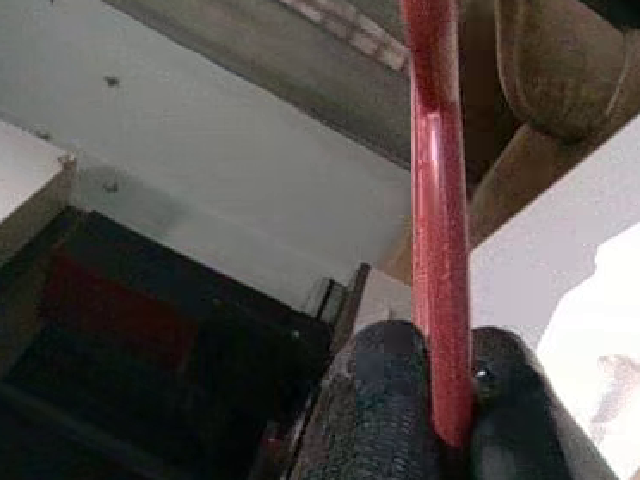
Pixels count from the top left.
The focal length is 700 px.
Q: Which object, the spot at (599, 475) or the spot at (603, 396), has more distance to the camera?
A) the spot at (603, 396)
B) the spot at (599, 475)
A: A
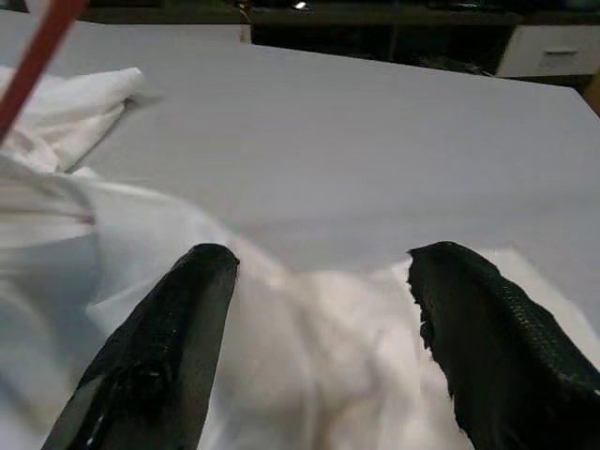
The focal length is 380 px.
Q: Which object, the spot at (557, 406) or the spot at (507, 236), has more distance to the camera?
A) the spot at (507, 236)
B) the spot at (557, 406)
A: A
